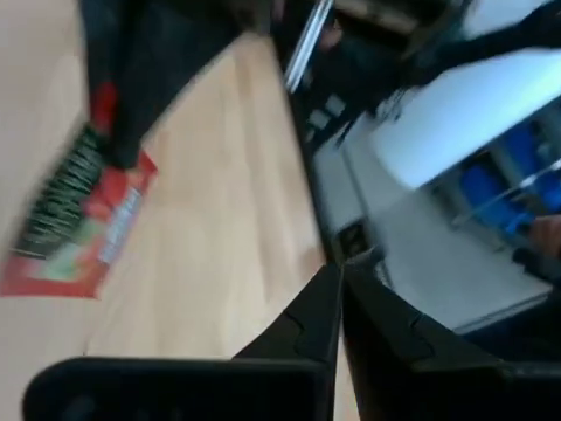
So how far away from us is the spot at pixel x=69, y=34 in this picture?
318 millimeters
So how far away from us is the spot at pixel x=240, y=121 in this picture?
439 millimeters
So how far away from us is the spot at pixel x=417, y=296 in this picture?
2431 millimeters
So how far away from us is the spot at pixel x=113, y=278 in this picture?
233 millimeters
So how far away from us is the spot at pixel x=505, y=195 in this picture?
3311 millimeters
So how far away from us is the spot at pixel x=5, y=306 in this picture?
187 millimeters
